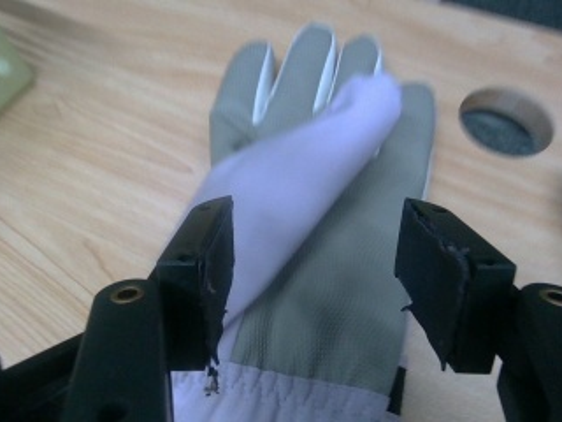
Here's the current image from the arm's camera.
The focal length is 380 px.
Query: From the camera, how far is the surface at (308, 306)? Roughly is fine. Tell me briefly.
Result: About 14 centimetres.
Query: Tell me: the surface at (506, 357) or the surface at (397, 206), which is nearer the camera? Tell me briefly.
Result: Going with the surface at (506, 357).
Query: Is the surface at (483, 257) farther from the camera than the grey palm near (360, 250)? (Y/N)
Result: N
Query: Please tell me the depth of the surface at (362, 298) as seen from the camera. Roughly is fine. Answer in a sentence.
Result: That's 14 centimetres.
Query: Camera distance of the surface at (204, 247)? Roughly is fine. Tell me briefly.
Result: Depth: 8 centimetres.
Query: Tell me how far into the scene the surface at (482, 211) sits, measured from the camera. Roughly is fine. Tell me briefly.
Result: Roughly 19 centimetres.
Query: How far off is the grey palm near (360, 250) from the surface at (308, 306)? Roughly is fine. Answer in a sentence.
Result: That's roughly 3 centimetres.
